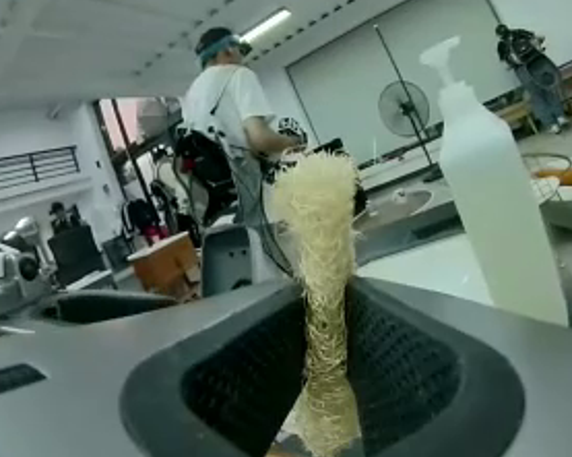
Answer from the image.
In this image, the point at (564,32) is behind the sponge seen at (314,249) by roughly 8.2 feet.
The camera sees the point at (155,11) at a depth of 8.5 feet.
Relative to the camera, the point at (139,38) sits at a depth of 9.8 feet.
Looking through the camera, the point at (106,19) is about 7.9 feet away.
The distance between the lens and the point at (405,139) is 14.7 feet.
The camera is separated from the point at (391,23) by 12.4 feet.
